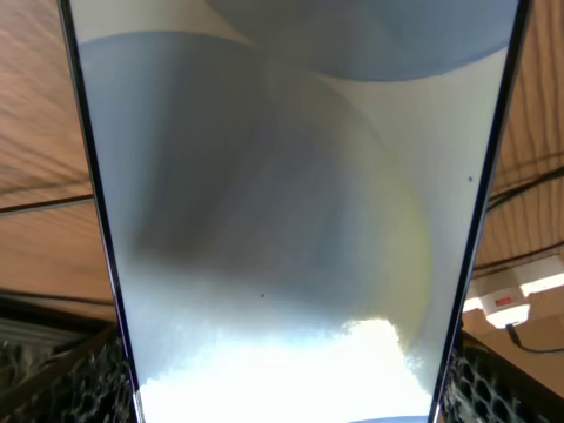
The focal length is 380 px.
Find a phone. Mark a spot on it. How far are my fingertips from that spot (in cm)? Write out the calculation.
Where the fingertips would meet: at (289, 347), depth ~ 9.5 cm
Phone: at (294, 118), depth ~ 6.6 cm
Forward = object depth - fingertip depth = 6.6 - 9.5 = -2.9 cm
Right of the fingertips ~ 0.1 cm
Down from the fingertips ~ -5.0 cm
Straight-line distance = sqrt(forward**2 + right**2 + down**2) = sqrt((-2.9)**2 + 0.1**2 + (-5.0)**2) = 5.8 cm
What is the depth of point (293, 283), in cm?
7.9
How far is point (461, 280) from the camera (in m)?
0.080
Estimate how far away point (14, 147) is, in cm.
19.6
